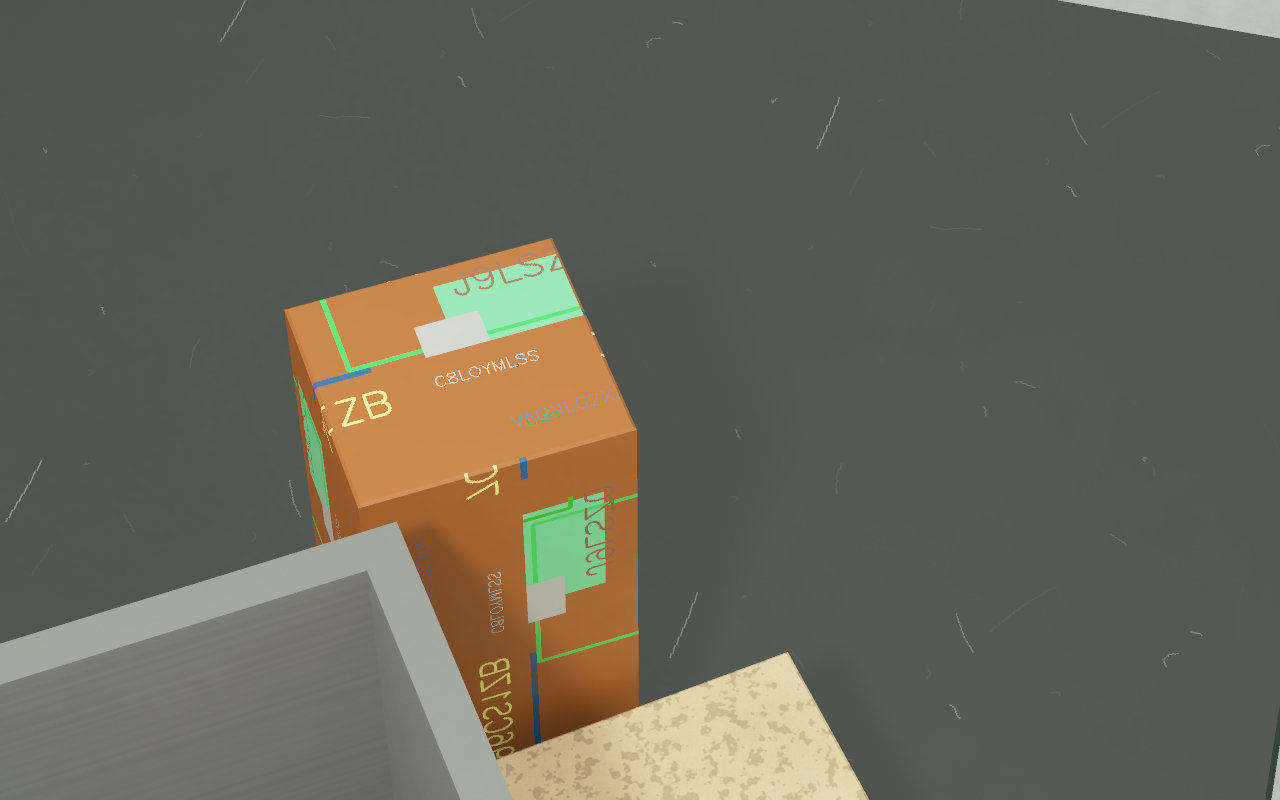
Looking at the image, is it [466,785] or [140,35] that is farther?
[140,35]

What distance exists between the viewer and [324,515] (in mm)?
898

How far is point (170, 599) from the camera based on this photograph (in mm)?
776

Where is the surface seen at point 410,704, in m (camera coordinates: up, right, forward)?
(-0.070, -0.053, 0.777)

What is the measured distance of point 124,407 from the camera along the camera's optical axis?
3.582 feet

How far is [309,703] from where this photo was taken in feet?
2.671

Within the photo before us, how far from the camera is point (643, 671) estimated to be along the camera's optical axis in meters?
1.028

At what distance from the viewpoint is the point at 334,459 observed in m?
0.840

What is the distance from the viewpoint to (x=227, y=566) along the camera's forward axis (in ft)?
3.455

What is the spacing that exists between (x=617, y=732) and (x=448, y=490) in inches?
4.72

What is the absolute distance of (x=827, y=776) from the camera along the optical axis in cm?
90.7

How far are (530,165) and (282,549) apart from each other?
178 mm

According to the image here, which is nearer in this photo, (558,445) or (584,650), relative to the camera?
(558,445)

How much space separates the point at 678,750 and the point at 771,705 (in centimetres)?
2.9

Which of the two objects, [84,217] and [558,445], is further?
[84,217]

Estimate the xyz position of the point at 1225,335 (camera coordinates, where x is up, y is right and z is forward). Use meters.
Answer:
(0.021, 0.193, 1.109)

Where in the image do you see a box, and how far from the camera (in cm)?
(486, 476), 82.7 cm

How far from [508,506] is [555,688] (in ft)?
0.292
